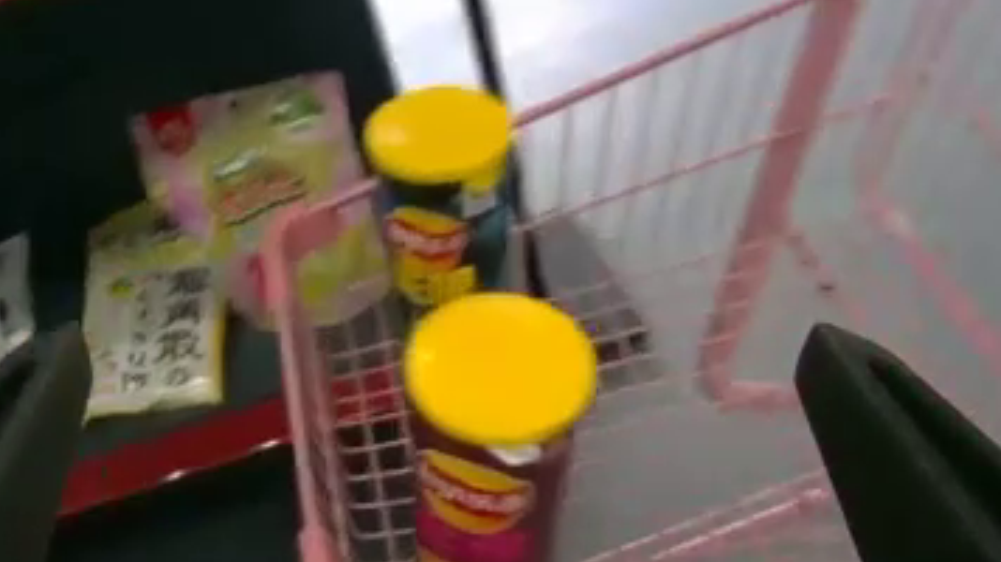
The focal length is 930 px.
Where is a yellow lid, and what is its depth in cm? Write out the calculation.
Pixel: (499, 358)
Edges: (403, 369), (594, 369)
Size in pixels = 594 - 403 = 191 px
True size ≈ 6.7 cm
Depth = focal length × true size / size in pixels = 930 × 6.7 / 191 = 32.6 cm
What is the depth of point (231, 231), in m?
0.725
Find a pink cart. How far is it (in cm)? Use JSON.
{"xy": [937, 161], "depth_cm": 129.8}
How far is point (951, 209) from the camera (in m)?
1.253
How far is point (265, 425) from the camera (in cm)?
76.4
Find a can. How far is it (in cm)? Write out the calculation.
Pixel: (437, 133)
Edges: (381, 208), (507, 180)
Size in pixels = √((507 - 381)² + (208 - 180)²) = 129 px
True size ≈ 6.2 cm
Depth = focal length × true size / size in pixels = 930 × 6.2 / 129 = 44.7 cm
